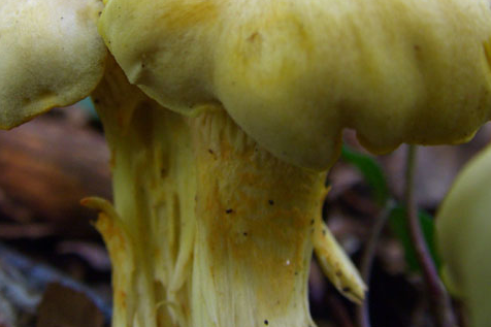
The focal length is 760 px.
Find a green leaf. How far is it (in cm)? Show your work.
Pixel: (405, 237)
Edge pixels: (396, 204), (437, 270)
Apparent span = sqrt((437 - 396)^2 + (270 - 204)^2) = 78 px
Actual span: about 1.2 cm
Depth = focal length * actual span / apparent span = 760 * 1.2 / 78 = 11.7 cm
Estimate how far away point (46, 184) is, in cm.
15.5
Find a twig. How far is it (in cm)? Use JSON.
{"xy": [429, 268], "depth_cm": 11.5}
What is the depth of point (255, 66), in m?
0.077
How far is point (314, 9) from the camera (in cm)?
7.8
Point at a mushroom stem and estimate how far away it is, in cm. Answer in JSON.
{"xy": [144, 229], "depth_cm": 11.0}
